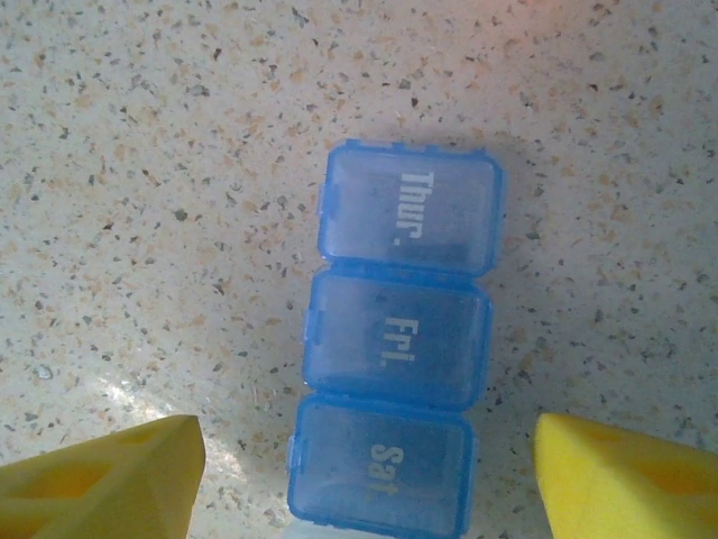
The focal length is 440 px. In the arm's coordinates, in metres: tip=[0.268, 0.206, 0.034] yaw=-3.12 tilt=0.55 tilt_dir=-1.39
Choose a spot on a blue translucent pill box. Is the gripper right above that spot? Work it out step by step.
Blue translucent pill box: pixel (395, 343)
Going straight down, the gripper lands at: (369, 431)
Error right in the picture ~ 0.006 m
Error up in the picture ~ 0.020 m
Picture right, in the arm's axes = (cos(yaw), sin(yaw)) = (cos(-3.12), sin(-3.12)) = (-1.000, -0.022)
Picture up, in the arm's axes = (-sin(yaw), cos(yaw)) = (0.022, -1.000)
Move = error right * picture right + error up * picture up = 0.006 * (-1.000, -0.022) + 0.020 * (0.022, -1.000) = (-0.006, -0.020) m
Goal = tip + move = (0.268, 0.206) + (-0.006, -0.020) = (0.262, 0.186) m
Length of the move = sqrt((-0.006)**2 + (-0.020)**2) = 0.021 m
Lined up (within 0.02 m)? 0.021 >= 0.02, so no
